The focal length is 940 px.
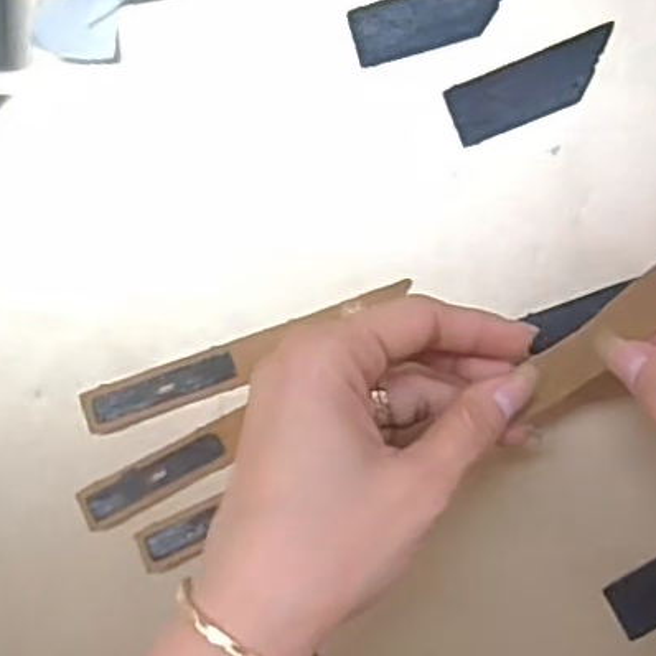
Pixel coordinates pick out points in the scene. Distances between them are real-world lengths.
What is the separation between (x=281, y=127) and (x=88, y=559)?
0.175 metres

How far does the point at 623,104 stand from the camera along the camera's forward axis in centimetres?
33.3

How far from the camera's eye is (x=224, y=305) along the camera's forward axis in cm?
35.6

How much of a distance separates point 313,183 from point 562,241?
0.095 metres

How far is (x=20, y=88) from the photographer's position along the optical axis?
36.2 cm

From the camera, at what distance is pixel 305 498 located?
25.8 centimetres

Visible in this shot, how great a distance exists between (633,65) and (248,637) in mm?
235

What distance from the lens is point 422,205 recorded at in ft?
1.132

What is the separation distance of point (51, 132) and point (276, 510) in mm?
184

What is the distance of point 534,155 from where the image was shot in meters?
0.338

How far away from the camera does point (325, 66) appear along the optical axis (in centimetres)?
34.8

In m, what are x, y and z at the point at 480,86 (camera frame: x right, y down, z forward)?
(0.057, -0.089, 0.340)

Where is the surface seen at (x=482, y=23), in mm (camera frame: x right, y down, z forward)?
(57, -112, 339)

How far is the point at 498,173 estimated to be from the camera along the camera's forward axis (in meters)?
0.341

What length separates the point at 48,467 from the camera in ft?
1.198

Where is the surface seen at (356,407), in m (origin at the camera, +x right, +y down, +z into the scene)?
(0.009, 0.023, 0.272)

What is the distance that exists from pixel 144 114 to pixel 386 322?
0.139 meters
